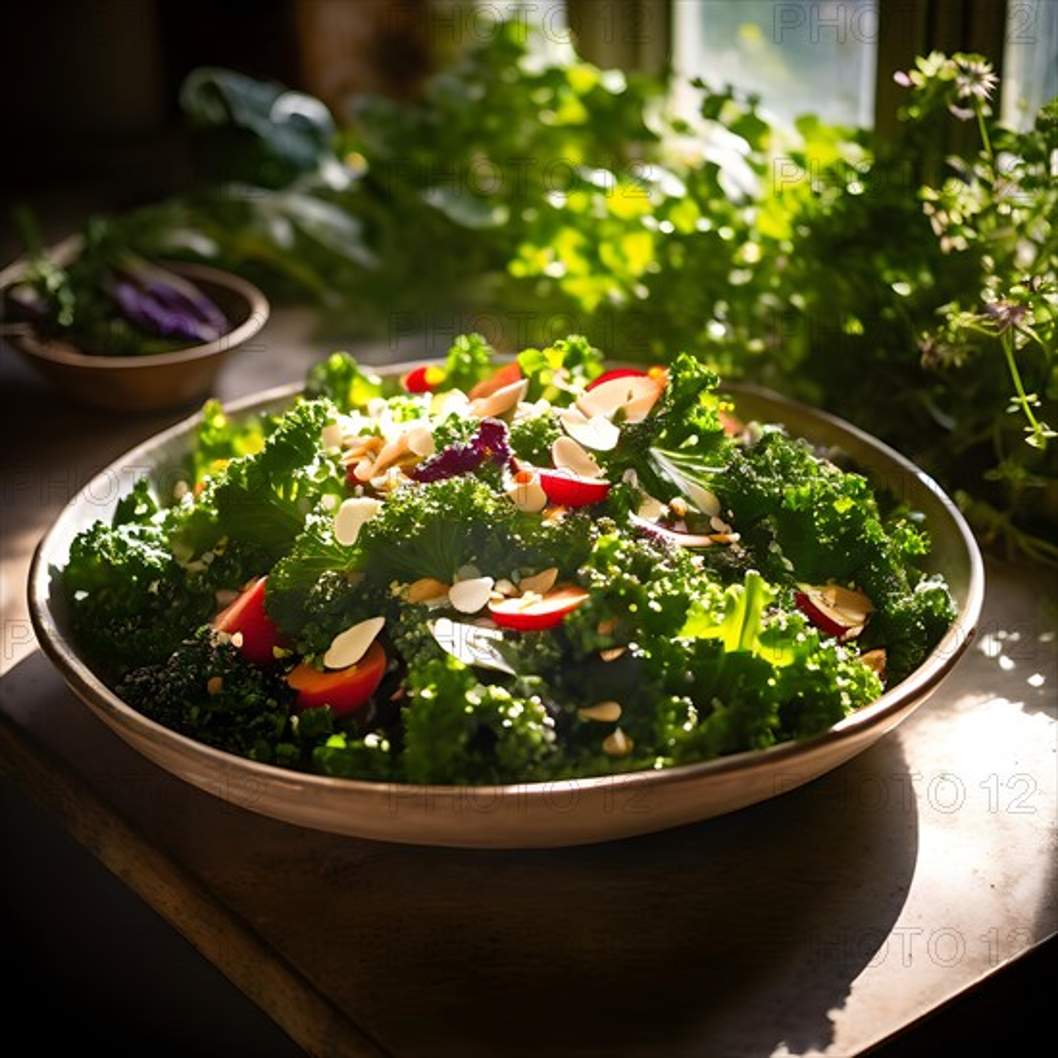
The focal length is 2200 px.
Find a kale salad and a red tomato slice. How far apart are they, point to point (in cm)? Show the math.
Kale salad: at (501, 574), depth ~ 69.9 cm
Red tomato slice: at (339, 681), depth ~ 68.0 cm
Difference in the image plane ~ 6.0 cm
Depth difference = 69.9 - 68.0 = 1.9 cm
Distance = sqrt(difference in the image plane**2 + depth difference**2) = sqrt(6.0**2 + 1.9**2) = 6.3 cm
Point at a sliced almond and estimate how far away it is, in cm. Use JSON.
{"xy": [622, 397], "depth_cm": 76.3}
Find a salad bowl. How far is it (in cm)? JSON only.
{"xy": [514, 803], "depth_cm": 62.9}
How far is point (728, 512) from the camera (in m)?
0.736
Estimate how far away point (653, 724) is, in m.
0.652
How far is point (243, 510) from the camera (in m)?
0.743
